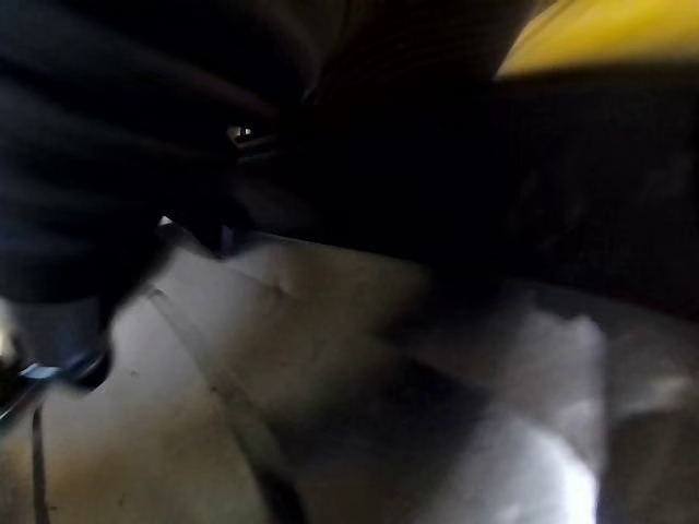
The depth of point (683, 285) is 7.2 cm.
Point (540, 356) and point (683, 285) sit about 3.2 cm from each other.
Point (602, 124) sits 7.6 cm from the camera.
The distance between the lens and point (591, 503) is 6.5 cm.
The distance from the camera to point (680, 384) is 6.9 cm.
